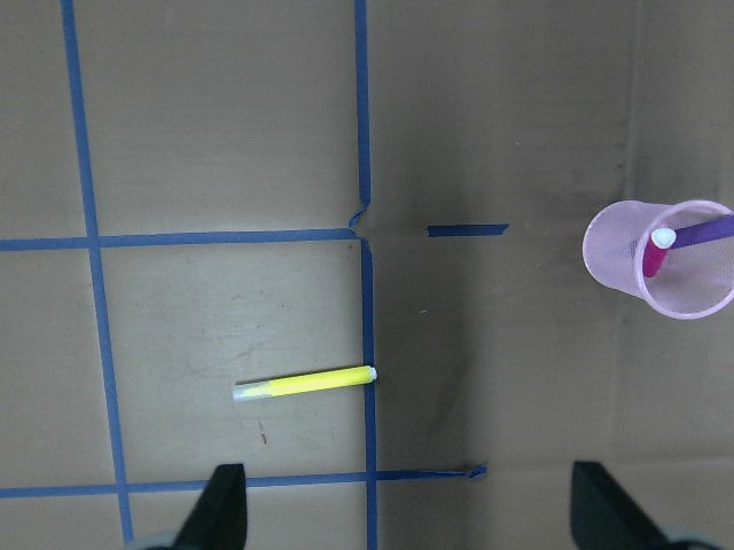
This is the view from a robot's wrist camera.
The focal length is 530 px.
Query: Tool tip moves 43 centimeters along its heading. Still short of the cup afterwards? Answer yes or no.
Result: no
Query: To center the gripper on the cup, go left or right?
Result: right
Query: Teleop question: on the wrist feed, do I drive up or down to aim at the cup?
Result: up
